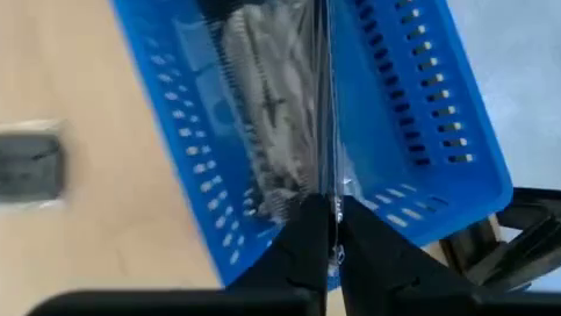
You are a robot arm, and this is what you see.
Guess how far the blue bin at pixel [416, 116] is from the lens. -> 0.174 m.
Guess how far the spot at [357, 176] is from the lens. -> 0.184 m.
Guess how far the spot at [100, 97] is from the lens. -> 0.174 m.
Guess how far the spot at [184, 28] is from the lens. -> 0.176 m.
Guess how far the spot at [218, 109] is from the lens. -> 0.177 m.
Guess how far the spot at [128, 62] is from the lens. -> 0.176 m.
